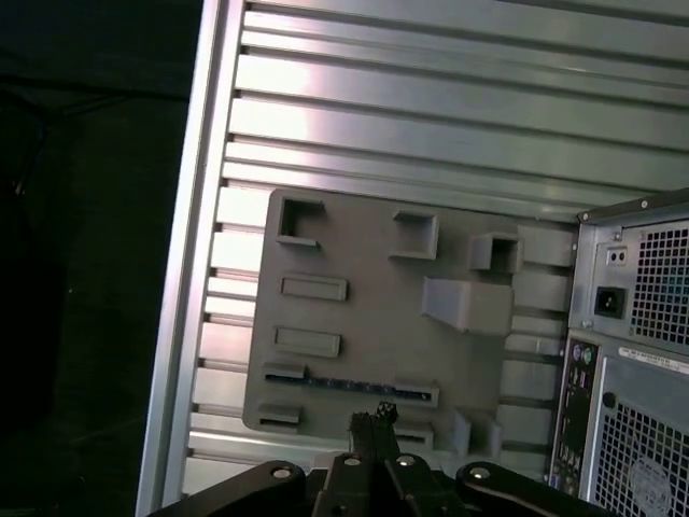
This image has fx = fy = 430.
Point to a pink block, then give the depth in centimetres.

Not in this picture.

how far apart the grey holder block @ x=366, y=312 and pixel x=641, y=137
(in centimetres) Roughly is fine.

29cm.

